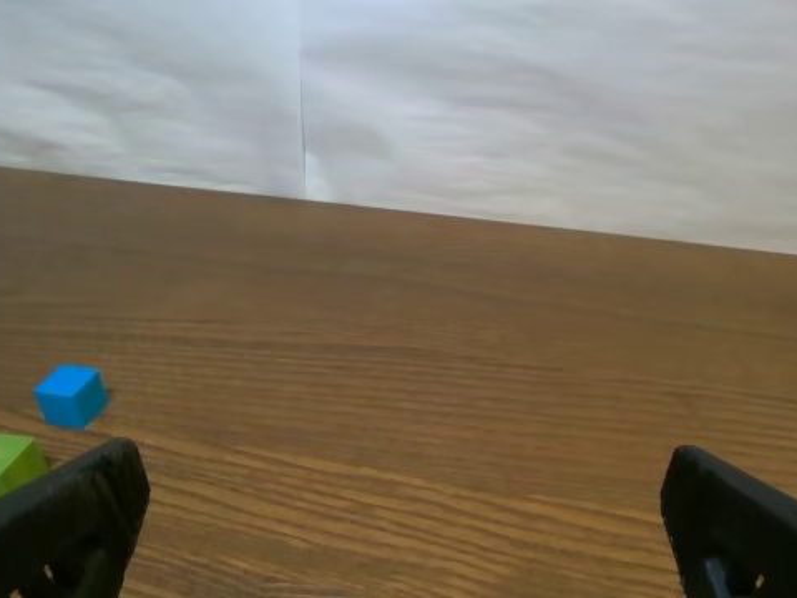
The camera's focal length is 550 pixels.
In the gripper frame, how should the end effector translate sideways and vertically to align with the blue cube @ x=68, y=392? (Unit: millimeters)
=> left by 202 millimeters, then down by 125 millimeters
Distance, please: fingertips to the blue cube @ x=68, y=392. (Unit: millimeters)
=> 299 millimeters
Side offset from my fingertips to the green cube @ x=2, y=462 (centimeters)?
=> left by 20.4 centimeters
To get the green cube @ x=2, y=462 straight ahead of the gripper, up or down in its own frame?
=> down
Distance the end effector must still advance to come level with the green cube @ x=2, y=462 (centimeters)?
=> 12.5 centimeters
